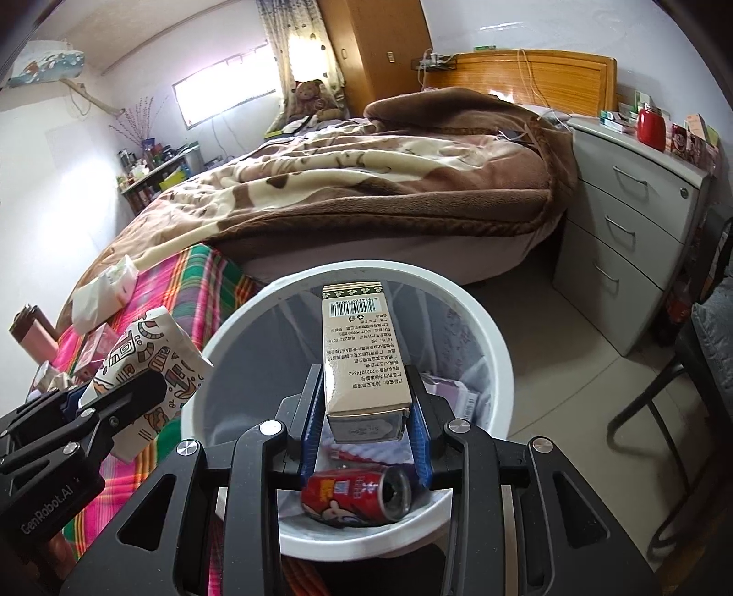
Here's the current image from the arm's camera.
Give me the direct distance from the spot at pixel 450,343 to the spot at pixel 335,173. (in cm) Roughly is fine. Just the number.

50

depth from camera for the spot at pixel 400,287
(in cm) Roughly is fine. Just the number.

25

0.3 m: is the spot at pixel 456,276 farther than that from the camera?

yes

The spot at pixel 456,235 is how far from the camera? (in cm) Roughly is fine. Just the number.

50

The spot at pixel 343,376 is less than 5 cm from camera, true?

no

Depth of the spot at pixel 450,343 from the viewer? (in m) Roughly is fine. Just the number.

0.24

